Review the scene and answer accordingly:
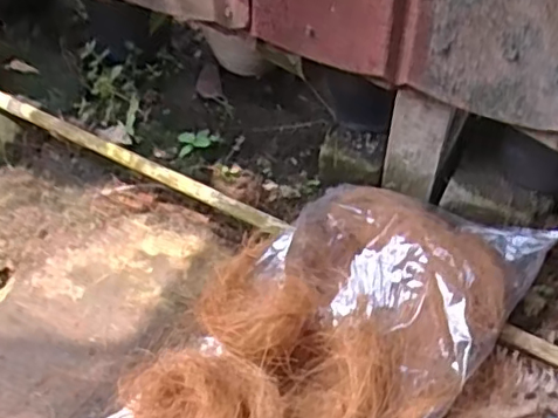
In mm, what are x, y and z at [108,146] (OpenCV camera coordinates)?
(-251, -89, 1025)

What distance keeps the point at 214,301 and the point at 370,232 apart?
0.735ft

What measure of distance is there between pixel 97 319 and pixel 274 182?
350 millimetres

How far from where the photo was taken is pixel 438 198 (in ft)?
3.190

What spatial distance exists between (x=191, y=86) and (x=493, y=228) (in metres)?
0.592

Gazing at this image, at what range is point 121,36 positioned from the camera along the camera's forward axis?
1206 millimetres

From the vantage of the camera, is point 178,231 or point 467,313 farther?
point 178,231

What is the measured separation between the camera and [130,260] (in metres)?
0.948

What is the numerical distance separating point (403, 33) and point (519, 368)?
0.420 metres

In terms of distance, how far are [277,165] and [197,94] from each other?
0.744 feet

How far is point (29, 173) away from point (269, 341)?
1.860 ft

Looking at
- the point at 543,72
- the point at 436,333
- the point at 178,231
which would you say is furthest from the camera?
the point at 178,231

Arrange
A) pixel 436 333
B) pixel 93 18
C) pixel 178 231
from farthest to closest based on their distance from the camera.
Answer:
pixel 93 18, pixel 178 231, pixel 436 333

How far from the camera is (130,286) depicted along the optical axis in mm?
915

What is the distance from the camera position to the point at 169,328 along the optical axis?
0.844 metres

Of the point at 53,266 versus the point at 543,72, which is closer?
the point at 543,72

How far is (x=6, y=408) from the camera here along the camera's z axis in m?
0.784

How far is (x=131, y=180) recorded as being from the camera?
3.470 feet

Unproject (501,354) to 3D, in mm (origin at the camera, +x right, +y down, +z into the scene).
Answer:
(275, 179, 821)

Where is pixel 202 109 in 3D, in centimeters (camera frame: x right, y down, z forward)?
(-12.8, -16.7, 118.2)

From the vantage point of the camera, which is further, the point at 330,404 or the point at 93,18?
the point at 93,18

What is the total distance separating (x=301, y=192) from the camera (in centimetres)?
105.4

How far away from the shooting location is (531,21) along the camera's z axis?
66.9 cm
